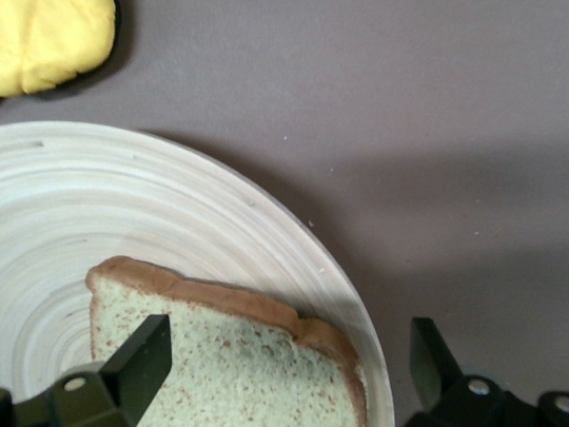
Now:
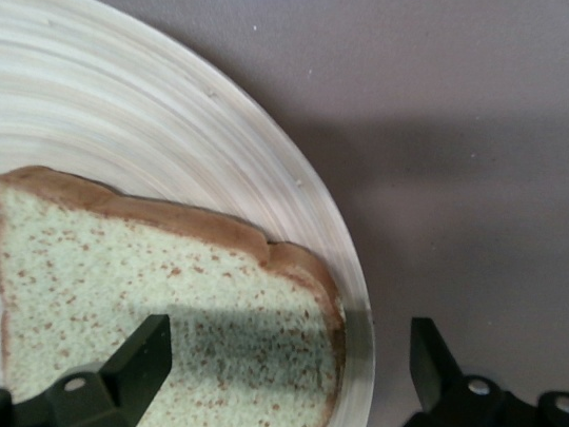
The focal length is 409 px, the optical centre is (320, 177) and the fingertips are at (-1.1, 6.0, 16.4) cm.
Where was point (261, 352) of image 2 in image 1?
[296, 411]
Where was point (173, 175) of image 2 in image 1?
[223, 262]
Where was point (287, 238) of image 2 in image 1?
[315, 314]
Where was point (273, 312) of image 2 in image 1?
[304, 378]
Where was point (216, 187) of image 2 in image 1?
[257, 272]
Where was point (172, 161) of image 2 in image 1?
[222, 252]
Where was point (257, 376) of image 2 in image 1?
out of view
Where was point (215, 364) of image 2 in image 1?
[259, 421]
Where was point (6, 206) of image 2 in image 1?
[100, 291]
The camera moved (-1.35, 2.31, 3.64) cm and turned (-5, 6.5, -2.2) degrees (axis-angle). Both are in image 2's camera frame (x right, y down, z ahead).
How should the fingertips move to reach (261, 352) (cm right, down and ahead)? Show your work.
Same point in image 1: (296, 411)
Lens distortion: small
Corrected for the turn = (296, 411) rotated by (5, -6.5, 2.2) degrees = (243, 367)
Shift in x = 243 - 261 = -18 px
Pixels from centre = 243 - 320 = -77 px
Depth = (focal length · move right - pixels from centre · move ahead) / shift = (409 · (-1.35) - (-77) · 3.64) / (-18) = (-552.15 - (-280.28)) / (-18) = -271.87 / (-18) = 15.1 cm
Right of the camera = (x - centre x) · depth / focal length = (261 - 320) · 15.1 / 409 = -2.2 cm
Down from the camera = (y - centre y) · depth / focal length = (352 - 177) · 15.1 / 409 = 6.5 cm
From the fingertips = (right, down, depth) - fingertips = (-2.2, 6.5, 15.1) - (-1.1, 6.0, 16.4) = (-1.1, 0.5, -1.3) cm
Between the fingers? yes
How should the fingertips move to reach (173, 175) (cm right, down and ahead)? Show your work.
Same point in image 1: (223, 262)
Lens distortion: small
Corrected for the turn = (223, 262) rotated by (5, -6.5, 2.2) degrees = (172, 223)
Shift in y = 223 - 175 = 48 px
Pixels from centre = 223 - 177 = 46 px
Depth = (focal length · move down - pixels from centre · move ahead) / shift = (409 · 2.31 - 46 · 3.64) / 48 = (944.79 - 167.44) / 48 = 777.35 / 48 = 16.2 cm
Right of the camera = (x - centre x) · depth / focal length = (173 - 320) · 16.2 / 409 = -5.8 cm
Down from the camera = (y - centre y) · depth / focal length = (175 - 177) · 16.2 / 409 = -0.1 cm
From the fingertips = (right, down, depth) - fingertips = (-5.8, -0.1, 16.2) - (-1.1, 6.0, 16.4) = (-4.7, -6.1, -0.2) cm
Between the fingers? no
